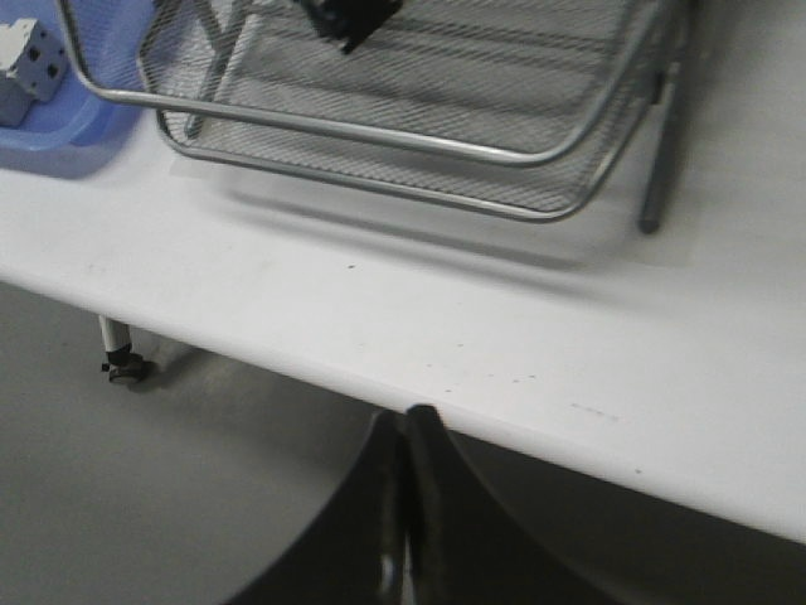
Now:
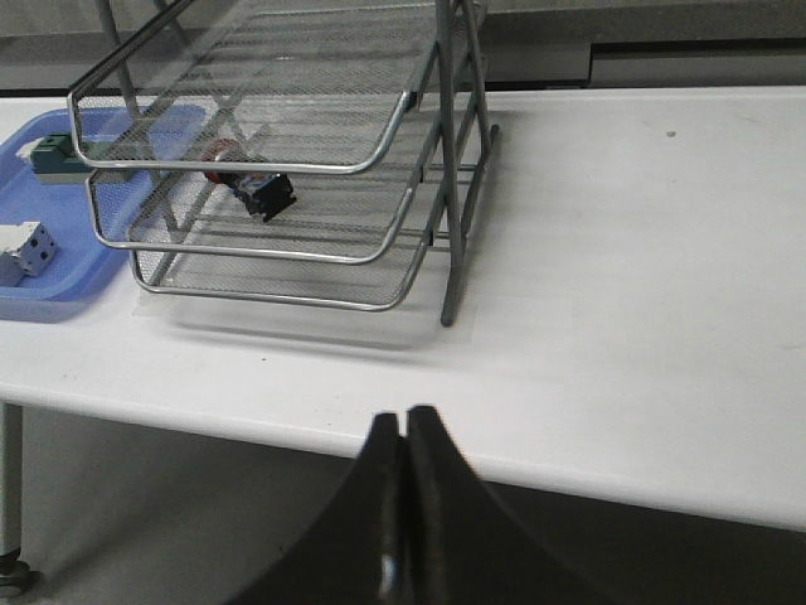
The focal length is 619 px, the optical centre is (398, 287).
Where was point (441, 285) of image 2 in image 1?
[645, 151]
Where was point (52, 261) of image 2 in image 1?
[64, 79]
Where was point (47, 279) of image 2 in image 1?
[59, 110]
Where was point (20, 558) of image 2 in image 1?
[132, 351]
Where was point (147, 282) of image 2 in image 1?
[179, 137]
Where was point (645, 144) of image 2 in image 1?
out of view
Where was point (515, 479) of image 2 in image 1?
[761, 529]
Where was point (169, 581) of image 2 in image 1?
[272, 381]
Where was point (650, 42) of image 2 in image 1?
out of view
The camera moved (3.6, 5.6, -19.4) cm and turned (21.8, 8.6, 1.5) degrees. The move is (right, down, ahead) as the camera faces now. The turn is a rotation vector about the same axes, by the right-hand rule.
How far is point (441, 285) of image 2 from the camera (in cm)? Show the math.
Match in image 1: (645, 151)
Lens distortion: small
Corrected for the turn = (645, 151) rotated by (-21.8, -8.6, -1.5) degrees = (539, 386)
Parallax in y = 386 - 285 = 101 px
Pixels from centre = 386 - 287 = 99 px
Depth = (focal length · move down - pixels from centre · move ahead) / parallax = (619 · 5.6 - 99 · (-19.4)) / 101 = (3466.4 - (-1920.6)) / 101 = 5387 / 101 = 53.3 cm
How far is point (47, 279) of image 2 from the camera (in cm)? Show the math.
Match in image 1: (59, 110)
Lens distortion: small
Corrected for the turn = (59, 110) rotated by (-21.8, -8.6, -1.5) degrees = (-61, 356)
Parallax in x = -61 - 47 = -108 px
Pixels from centre = -61 - 398 = -459 px
Depth = (focal length · move right - pixels from centre · move ahead) / parallax = (619 · 3.6 - (-459) · (-19.4)) / (-108) = (2228.4 - 8904.6) / (-108) = -6676.2 / (-108) = 61.8 cm
